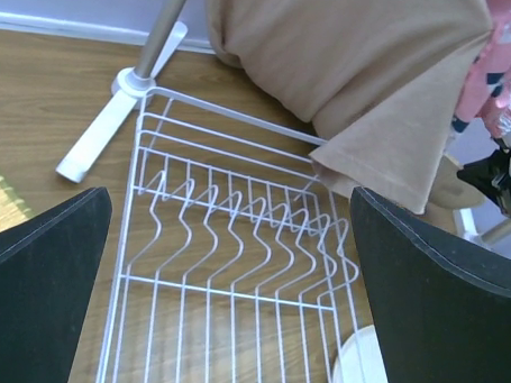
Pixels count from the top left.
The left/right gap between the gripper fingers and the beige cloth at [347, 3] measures 0.12 meters right.
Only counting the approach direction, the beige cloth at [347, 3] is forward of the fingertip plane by 0.36 meters.
